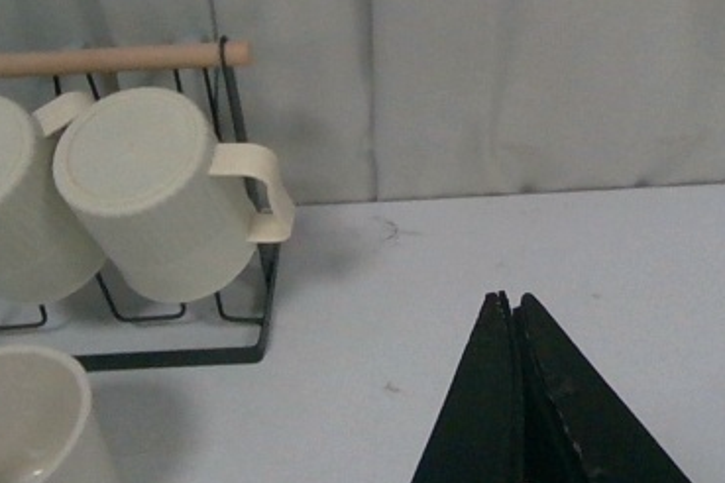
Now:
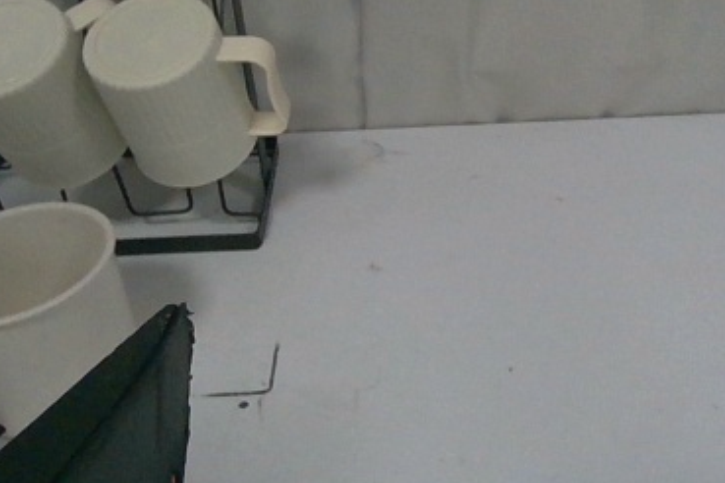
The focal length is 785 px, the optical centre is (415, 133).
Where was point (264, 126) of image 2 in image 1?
[265, 232]
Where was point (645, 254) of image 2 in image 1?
[697, 369]
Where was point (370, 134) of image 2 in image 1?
[382, 208]
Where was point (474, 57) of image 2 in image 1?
[499, 129]
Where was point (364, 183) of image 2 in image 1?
[377, 273]
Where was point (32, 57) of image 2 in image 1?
out of view
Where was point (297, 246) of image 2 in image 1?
[304, 357]
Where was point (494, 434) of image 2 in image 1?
out of view
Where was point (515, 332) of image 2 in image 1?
hidden
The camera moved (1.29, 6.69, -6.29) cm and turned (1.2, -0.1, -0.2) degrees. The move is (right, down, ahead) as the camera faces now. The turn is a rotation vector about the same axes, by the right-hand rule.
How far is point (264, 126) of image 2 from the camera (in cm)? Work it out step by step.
In image 1: (265, 232)
Lens distortion: small
Without the rotation = (265, 232) rotated by (-1.2, 0.1, 0.2) degrees = (266, 248)
Parallax in y = 248 - 126 = 122 px
Pixels from centre = 248 - 133 = 115 px
Depth = (focal length · move down - pixels from centre · move ahead) / parallax = (785 · 6.69 - 115 · (-6.29)) / 122 = (5251.65 - (-723.35)) / 122 = 5975 / 122 = 49.0 cm
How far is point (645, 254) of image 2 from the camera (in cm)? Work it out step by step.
In image 1: (697, 369)
Lens distortion: small
Without the rotation = (697, 369) rotated by (-1.2, 0.1, 0.2) degrees = (700, 388)
Parallax in y = 388 - 254 = 134 px
Pixels from centre = 388 - 133 = 255 px
Depth = (focal length · move down - pixels from centre · move ahead) / parallax = (785 · 6.69 - 255 · (-6.29)) / 134 = (5251.65 - (-1603.95)) / 134 = 6855.6 / 134 = 51.2 cm
